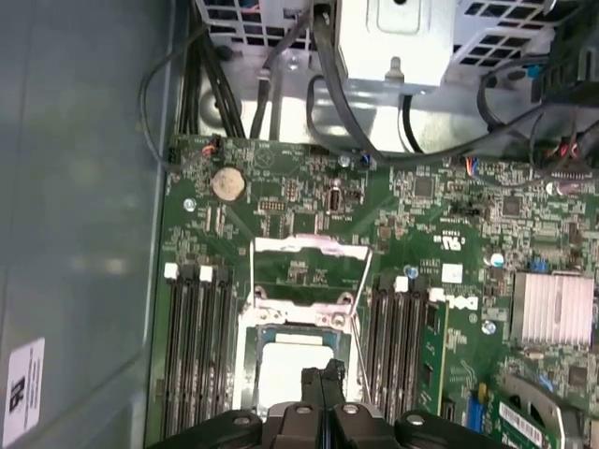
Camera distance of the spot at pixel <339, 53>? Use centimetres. 15.7 cm.
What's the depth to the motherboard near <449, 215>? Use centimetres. 23.7 cm.
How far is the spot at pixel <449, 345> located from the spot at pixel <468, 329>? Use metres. 0.016 m.
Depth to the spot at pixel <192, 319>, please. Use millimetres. 229 mm.
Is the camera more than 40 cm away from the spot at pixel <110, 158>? No.
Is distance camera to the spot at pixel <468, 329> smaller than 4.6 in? No.
